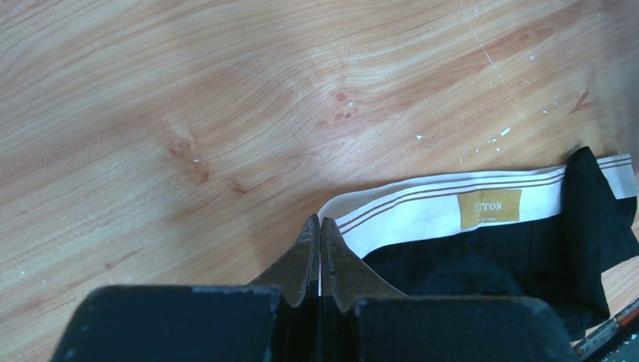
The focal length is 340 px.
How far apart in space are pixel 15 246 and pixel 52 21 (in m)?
0.11

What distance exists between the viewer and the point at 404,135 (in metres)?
0.21

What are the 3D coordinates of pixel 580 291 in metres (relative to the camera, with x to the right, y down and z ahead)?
(0.192, 0.081, 0.240)

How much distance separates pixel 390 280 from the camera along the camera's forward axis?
0.689 feet

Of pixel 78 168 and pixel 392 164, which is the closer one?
pixel 78 168

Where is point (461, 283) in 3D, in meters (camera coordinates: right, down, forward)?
(0.096, 0.070, 0.224)

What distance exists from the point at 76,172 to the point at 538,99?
29.2 cm

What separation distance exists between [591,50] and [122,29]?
31.0cm

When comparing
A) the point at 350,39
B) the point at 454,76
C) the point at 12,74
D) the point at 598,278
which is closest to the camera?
the point at 12,74

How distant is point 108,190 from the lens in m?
0.17

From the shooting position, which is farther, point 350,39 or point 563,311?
point 563,311

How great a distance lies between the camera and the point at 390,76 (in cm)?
20.3

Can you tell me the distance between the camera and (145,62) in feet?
0.54

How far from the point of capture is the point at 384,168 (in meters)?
0.21

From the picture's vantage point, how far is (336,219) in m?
0.19

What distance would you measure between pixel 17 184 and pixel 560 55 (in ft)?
1.11

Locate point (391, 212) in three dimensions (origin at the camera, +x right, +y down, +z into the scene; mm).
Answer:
(44, 19, 205)

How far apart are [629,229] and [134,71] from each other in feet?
1.20

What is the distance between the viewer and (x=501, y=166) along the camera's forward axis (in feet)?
0.78

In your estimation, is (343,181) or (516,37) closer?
(343,181)

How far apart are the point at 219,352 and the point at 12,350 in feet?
0.68

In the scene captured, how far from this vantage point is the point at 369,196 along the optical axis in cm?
20.3

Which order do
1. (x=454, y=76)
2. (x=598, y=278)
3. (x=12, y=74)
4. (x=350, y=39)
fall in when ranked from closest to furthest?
(x=12, y=74), (x=350, y=39), (x=454, y=76), (x=598, y=278)
